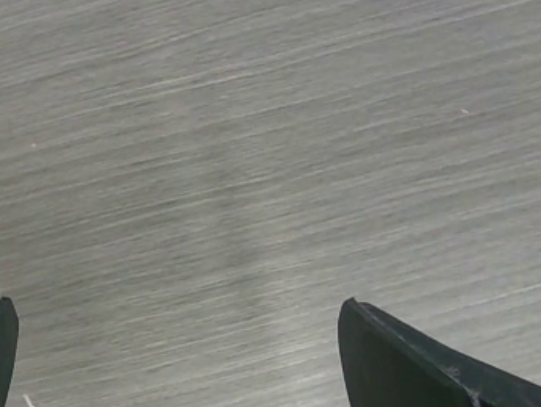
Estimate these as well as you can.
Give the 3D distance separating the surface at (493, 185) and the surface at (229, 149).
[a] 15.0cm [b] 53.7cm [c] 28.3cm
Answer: a
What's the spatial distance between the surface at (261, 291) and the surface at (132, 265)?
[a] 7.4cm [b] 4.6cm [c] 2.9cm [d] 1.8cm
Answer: a
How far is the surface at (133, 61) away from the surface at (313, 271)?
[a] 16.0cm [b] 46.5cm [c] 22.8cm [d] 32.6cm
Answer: a
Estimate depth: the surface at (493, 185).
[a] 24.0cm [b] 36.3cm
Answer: b
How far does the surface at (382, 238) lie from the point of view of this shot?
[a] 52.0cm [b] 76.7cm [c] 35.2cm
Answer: c
